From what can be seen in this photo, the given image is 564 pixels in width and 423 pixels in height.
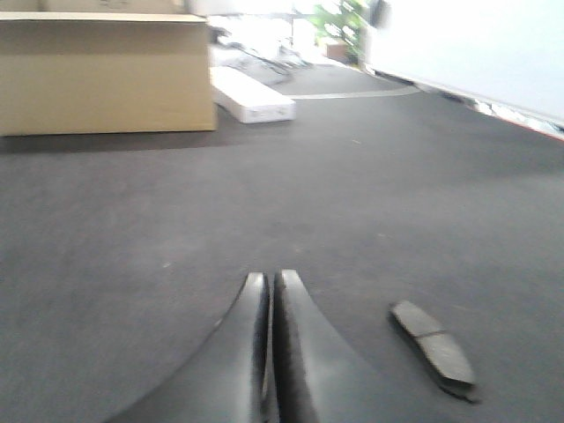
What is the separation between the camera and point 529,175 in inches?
31.17

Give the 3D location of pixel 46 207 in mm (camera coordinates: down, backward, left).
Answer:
(23, -634, 322)

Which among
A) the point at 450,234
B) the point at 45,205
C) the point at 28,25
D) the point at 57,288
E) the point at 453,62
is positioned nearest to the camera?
the point at 57,288

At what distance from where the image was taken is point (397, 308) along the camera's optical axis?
16.62 inches

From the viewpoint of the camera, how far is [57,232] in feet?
1.87

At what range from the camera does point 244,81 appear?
4.326 feet

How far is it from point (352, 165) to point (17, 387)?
62.8 centimetres

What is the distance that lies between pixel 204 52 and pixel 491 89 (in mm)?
835

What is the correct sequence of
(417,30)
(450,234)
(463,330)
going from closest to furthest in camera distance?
(463,330) < (450,234) < (417,30)

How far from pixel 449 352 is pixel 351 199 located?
332 millimetres

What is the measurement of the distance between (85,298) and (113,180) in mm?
326

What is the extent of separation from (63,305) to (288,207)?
1.073ft

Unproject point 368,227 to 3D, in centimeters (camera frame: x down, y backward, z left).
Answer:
(4.9, -59.6, -13.5)

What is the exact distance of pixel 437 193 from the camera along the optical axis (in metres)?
0.71

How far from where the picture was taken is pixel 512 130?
1064mm

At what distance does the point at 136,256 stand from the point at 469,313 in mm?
369

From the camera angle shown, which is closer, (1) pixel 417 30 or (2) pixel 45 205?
(2) pixel 45 205

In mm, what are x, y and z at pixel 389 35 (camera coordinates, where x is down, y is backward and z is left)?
(-615, -1727, -473)

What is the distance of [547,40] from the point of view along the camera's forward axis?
1068 millimetres

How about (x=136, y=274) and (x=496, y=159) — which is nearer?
(x=136, y=274)

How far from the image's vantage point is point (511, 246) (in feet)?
1.83

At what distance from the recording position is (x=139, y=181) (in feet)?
2.40

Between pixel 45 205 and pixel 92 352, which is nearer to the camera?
pixel 92 352
